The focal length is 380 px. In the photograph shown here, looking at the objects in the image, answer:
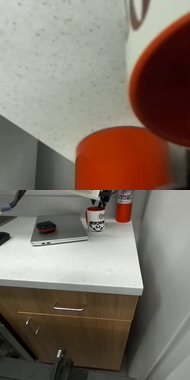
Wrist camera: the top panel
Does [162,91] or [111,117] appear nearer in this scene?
[162,91]

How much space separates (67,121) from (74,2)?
0.386 ft

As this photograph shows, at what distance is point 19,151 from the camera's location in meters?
0.414

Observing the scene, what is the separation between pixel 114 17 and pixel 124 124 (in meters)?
0.114

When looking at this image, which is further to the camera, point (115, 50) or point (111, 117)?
point (111, 117)

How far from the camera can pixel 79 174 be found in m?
0.323

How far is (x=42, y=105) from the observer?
29.5cm

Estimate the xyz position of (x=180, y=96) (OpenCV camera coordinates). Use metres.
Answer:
(0.034, 0.000, 0.151)

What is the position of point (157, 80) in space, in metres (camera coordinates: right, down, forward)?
(0.022, -0.005, 0.138)

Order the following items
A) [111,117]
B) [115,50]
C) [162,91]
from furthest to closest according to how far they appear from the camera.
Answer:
[111,117], [115,50], [162,91]

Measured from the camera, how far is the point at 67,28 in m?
0.233

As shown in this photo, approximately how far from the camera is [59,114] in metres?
0.304

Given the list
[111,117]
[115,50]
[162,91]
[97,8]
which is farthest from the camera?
[111,117]

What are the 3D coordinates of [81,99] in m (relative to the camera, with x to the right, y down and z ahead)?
(-0.009, 0.003, 0.288)

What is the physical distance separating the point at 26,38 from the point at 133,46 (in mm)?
137

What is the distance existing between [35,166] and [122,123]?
0.153m

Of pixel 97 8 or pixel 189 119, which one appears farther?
pixel 97 8

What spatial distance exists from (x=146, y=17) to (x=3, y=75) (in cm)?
17.3

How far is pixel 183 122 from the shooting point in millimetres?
146

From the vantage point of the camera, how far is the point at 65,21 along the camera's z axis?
23.0 centimetres

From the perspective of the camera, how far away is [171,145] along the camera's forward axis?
1.129 feet

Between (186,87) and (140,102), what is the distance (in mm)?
38

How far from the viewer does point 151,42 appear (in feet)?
0.343
